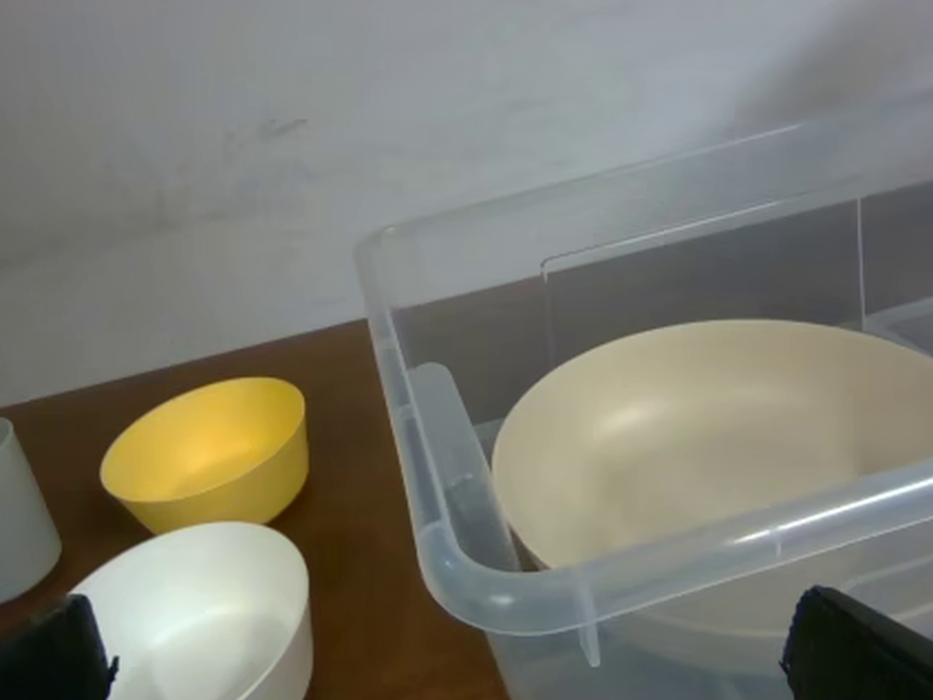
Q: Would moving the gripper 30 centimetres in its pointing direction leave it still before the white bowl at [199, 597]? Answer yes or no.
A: No
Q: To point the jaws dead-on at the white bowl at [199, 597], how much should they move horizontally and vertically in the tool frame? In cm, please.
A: 12.1 centimetres left, 17.1 centimetres down
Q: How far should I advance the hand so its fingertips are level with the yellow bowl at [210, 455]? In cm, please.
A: Approximately 30.8 centimetres
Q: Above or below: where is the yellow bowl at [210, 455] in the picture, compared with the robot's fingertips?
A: Above
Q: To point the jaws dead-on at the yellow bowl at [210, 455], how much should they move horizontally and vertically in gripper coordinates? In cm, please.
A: 15.3 centimetres left, 16.8 centimetres down
